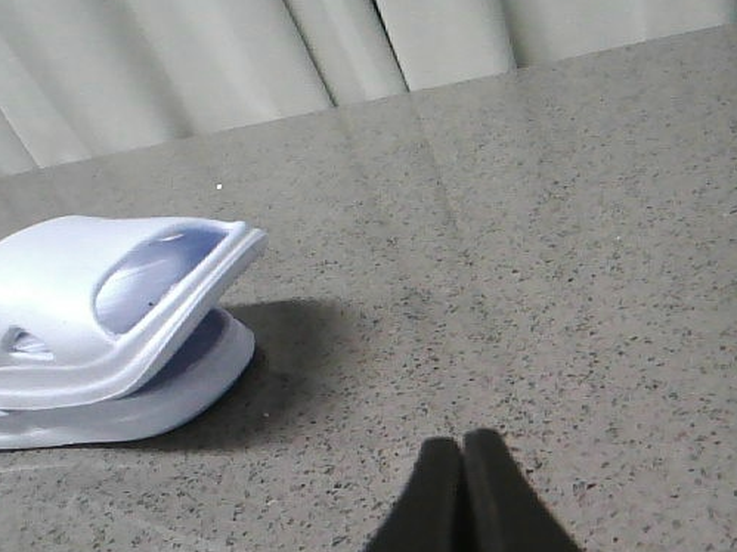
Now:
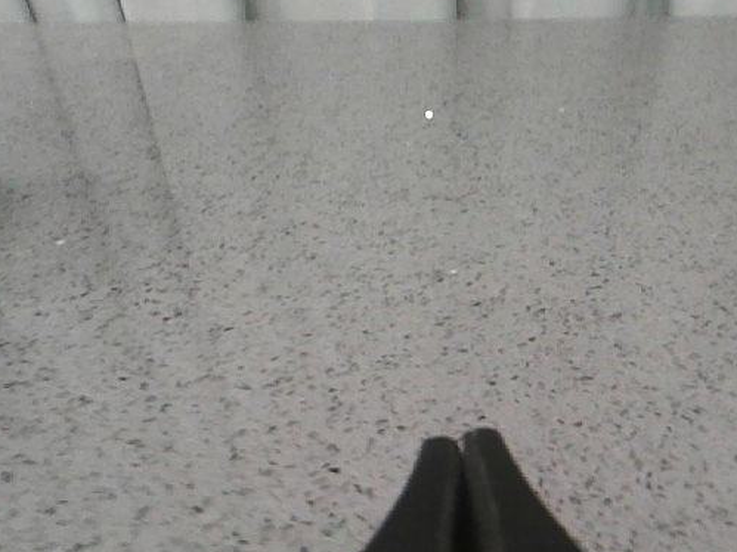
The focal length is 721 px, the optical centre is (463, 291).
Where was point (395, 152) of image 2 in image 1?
[712, 230]
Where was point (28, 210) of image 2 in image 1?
[381, 339]
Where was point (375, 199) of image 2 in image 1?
[705, 302]
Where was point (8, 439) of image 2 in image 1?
out of view
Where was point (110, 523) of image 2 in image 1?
out of view
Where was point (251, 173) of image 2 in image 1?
[566, 275]
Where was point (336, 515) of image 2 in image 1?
out of view
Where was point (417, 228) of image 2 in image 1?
out of view
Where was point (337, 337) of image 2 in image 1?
[707, 504]
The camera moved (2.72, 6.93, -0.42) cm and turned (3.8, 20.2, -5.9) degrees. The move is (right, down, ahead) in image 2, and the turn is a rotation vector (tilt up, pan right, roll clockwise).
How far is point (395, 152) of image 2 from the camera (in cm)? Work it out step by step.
Same point in image 1: (712, 230)
Lens distortion: small
Corrected for the turn = (712, 230) rotated by (-3.8, -20.2, 5.9) degrees = (451, 292)
Shift in y = 292 − 152 = 140 px
Pixels from centre = 292 − 291 = 1 px
Depth = (focal length × move down − pixels from centre × move ahead) / shift = (721 × 6.93 − 1 × (-0.42)) / 140 = (4996.53 − (-0.42)) / 140 = 4996.95 / 140 = 35.7 cm
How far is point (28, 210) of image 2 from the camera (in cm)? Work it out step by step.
Same point in image 1: (381, 339)
Lens distortion: small
Corrected for the turn = (381, 339) rotated by (-3.8, -20.2, 5.9) degrees = (91, 372)
Shift in y = 372 − 210 = 162 px
Pixels from centre = 372 − 291 = 81 px
Depth = (focal length × move down − pixels from centre × move ahead) / shift = (721 × 6.93 − 81 × (-0.42)) / 162 = (4996.53 − (-34.02)) / 162 = 5030.55 / 162 = 31.1 cm
